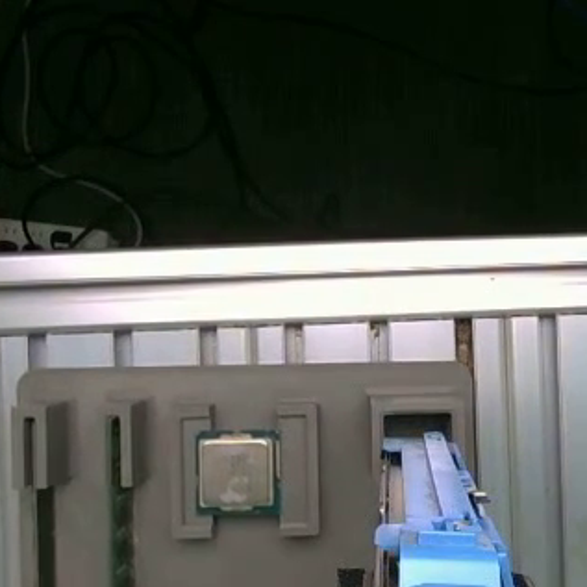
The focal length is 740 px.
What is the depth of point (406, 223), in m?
1.186
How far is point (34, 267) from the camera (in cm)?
33.8
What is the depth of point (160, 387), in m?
0.331
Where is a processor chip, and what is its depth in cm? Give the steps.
Location: (236, 463)
Opposite edges: (237, 434), (237, 513)
Span in the image = 513 − 434 = 79 px
Actual span ≈ 3.5 cm
Distance from the camera = focal length × actual span / span in the image = 740 × 3.5 / 79 = 32.8 cm
